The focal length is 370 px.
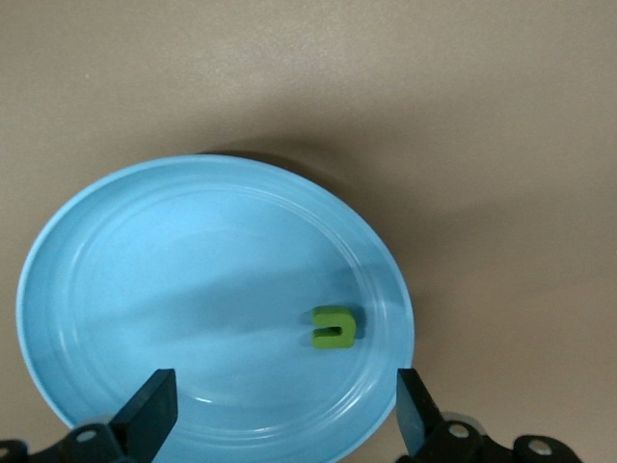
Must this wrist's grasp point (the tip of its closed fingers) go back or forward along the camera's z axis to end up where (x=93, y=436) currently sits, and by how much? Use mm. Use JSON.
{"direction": "back", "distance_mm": 62}

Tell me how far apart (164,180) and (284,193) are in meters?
0.055

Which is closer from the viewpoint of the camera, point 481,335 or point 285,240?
point 285,240

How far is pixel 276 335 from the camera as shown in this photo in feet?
0.689

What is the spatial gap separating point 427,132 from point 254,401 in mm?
180

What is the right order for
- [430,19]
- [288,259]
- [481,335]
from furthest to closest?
[481,335] → [288,259] → [430,19]

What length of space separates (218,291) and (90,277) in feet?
0.215

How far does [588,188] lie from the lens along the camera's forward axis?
0.190 m

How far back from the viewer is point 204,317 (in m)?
0.206

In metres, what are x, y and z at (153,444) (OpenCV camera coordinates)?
(-0.054, 0.072, 0.127)

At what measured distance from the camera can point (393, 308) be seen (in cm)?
19.0

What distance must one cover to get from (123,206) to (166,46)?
2.97 inches

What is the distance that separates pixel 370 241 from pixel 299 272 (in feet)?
0.148

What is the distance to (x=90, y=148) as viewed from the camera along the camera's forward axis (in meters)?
0.177

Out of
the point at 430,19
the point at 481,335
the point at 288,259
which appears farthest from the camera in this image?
the point at 481,335

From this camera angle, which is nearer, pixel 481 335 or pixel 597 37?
pixel 597 37

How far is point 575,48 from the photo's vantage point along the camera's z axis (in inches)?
6.61

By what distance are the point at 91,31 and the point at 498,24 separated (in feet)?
0.585

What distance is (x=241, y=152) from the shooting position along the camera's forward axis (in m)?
0.180

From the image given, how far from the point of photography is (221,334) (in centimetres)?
20.9

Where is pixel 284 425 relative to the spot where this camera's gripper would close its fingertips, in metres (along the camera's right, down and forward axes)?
(-0.006, 0.053, 0.061)

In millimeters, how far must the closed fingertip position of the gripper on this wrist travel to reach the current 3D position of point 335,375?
61

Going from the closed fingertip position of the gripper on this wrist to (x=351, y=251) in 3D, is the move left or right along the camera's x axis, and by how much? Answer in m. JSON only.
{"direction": "right", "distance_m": 0.030}

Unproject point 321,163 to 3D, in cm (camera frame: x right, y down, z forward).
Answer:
(0.5, -3.5, 18.2)

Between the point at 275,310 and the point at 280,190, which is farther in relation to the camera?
the point at 275,310

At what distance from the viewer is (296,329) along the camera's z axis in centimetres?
20.9

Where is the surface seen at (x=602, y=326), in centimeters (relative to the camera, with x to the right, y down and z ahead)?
(17.1, 5.3, 21.8)
